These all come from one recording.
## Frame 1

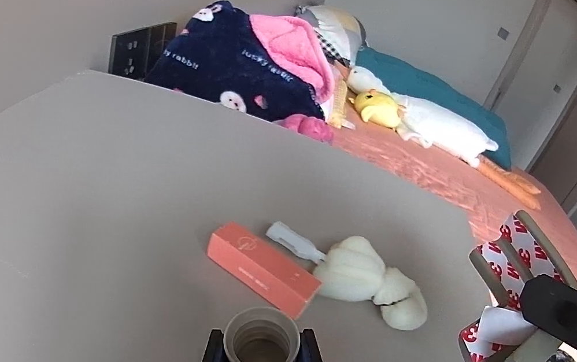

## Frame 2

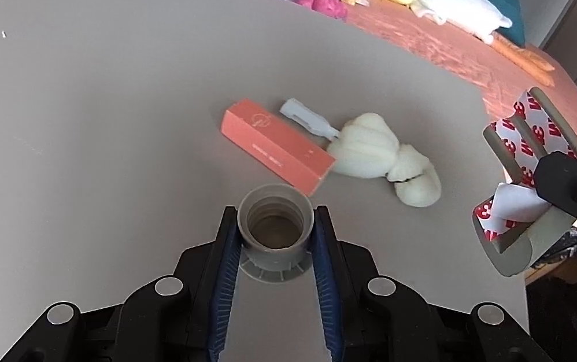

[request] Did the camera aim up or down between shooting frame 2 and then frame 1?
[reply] Up.
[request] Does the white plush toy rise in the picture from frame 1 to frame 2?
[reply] Yes.
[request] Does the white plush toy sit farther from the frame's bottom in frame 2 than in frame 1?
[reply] Yes.
